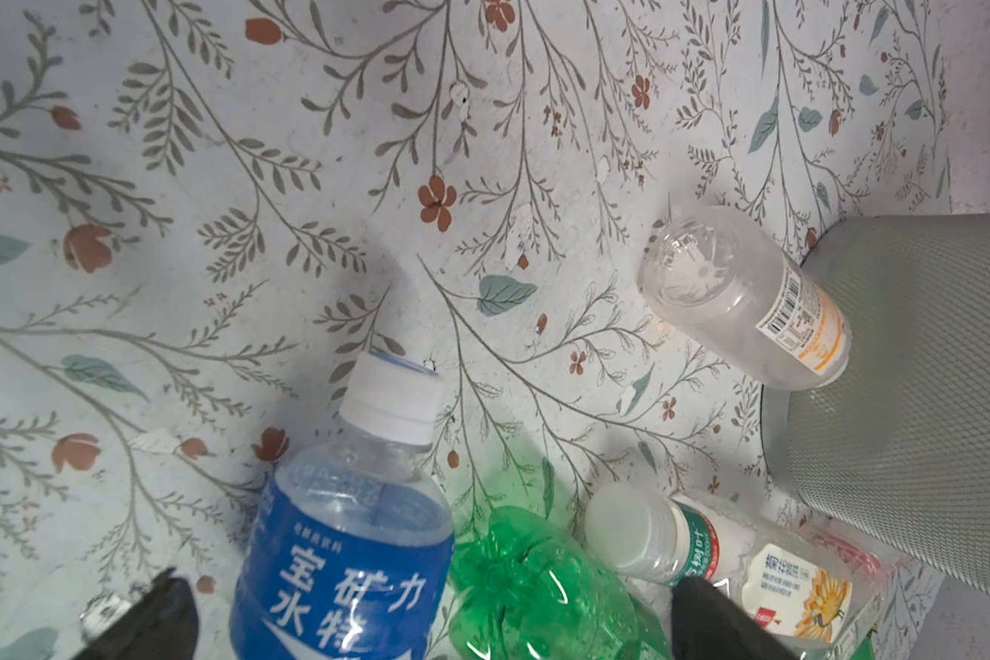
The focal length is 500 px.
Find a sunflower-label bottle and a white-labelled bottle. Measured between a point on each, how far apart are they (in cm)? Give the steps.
Sunflower-label bottle: at (654, 536), depth ≈ 23.2 cm
White-labelled bottle: at (718, 280), depth ≈ 22.7 cm
Difference in the image plane ≈ 11.4 cm
Depth difference = 23.2 - 22.7 = 0.5 cm
Distance = √(difference in the image plane² + depth difference²) = √(11.4² + 0.5²) = 11.4 cm
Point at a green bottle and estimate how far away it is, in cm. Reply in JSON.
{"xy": [553, 630], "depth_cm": 18.8}
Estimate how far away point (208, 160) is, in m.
0.154
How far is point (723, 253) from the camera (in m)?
0.230
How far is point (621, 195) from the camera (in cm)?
24.9
